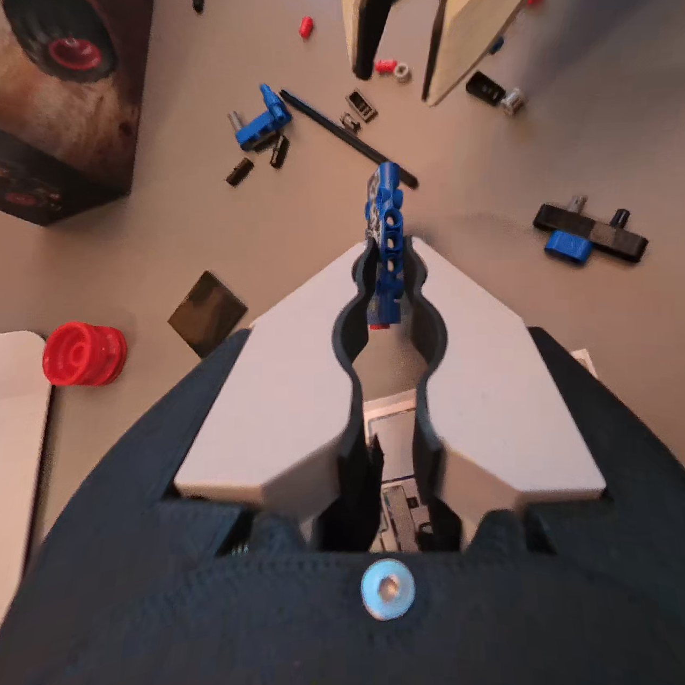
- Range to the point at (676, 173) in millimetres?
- The depth is 138 millimeters.
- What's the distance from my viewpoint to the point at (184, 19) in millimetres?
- 256 millimeters.
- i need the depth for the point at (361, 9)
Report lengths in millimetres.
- The depth is 102 millimeters.
